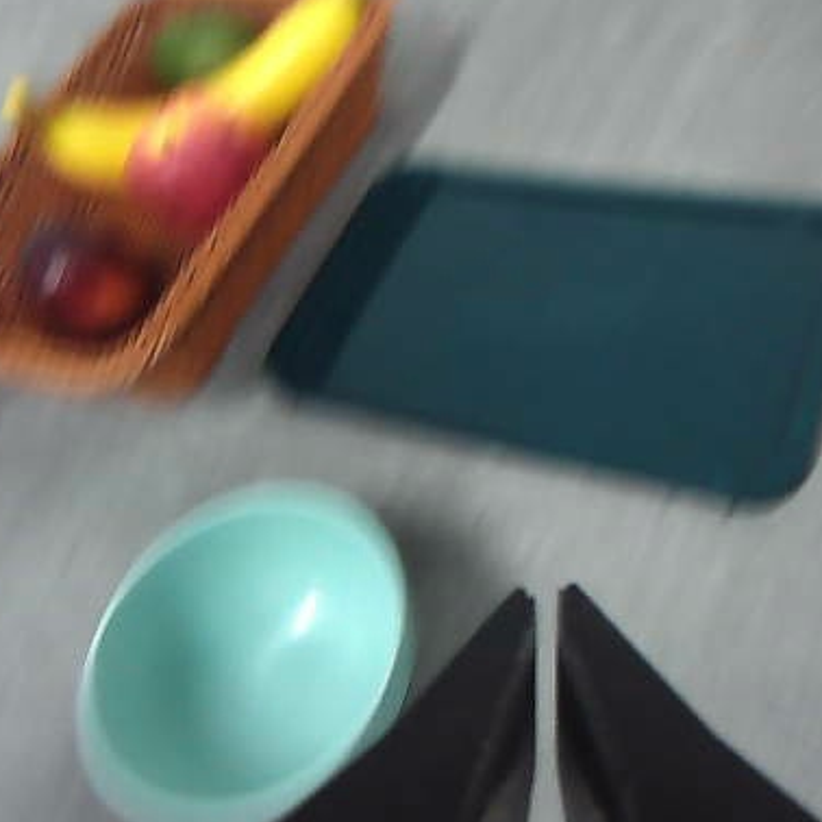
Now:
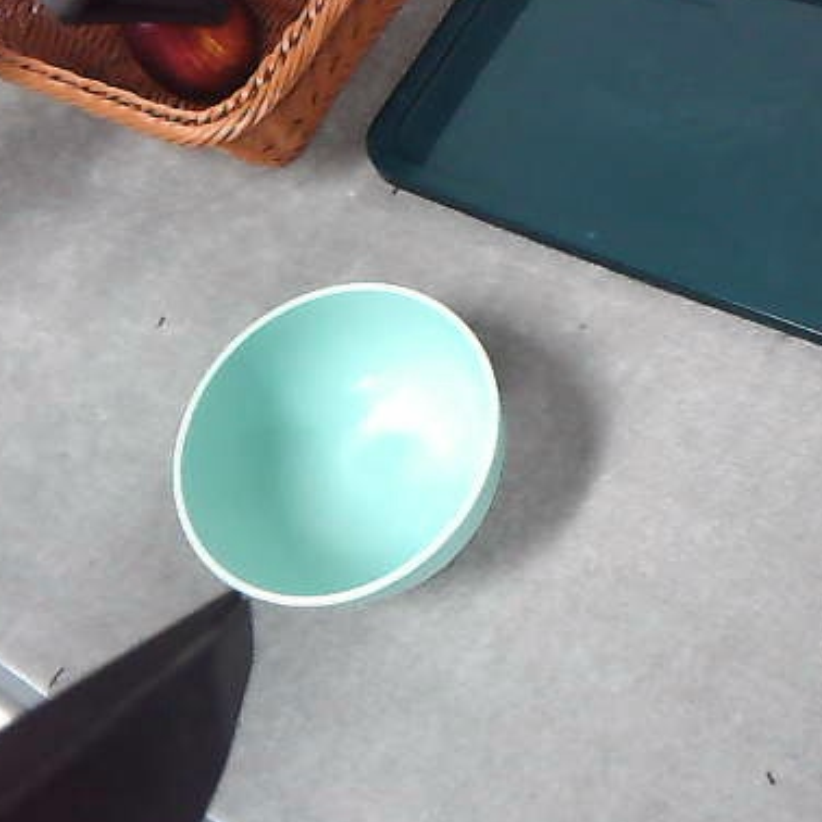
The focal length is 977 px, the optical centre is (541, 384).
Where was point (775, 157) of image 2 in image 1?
[641, 340]
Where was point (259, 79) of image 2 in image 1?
[154, 325]
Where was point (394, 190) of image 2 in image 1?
[294, 409]
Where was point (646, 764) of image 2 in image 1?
out of view
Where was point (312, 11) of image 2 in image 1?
[205, 257]
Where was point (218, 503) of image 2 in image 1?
[129, 737]
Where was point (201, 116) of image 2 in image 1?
[100, 364]
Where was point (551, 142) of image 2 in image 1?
[438, 348]
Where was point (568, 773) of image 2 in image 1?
out of view
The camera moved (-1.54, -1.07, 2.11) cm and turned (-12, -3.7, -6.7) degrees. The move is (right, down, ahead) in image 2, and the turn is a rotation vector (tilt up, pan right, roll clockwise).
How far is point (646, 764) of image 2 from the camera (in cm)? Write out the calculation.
In image 1: out of view, so can't triangulate
Estimated depth ≈ 32.4 cm
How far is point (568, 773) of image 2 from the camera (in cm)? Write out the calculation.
In image 1: out of view, so can't triangulate
Estimated depth ≈ 32.8 cm
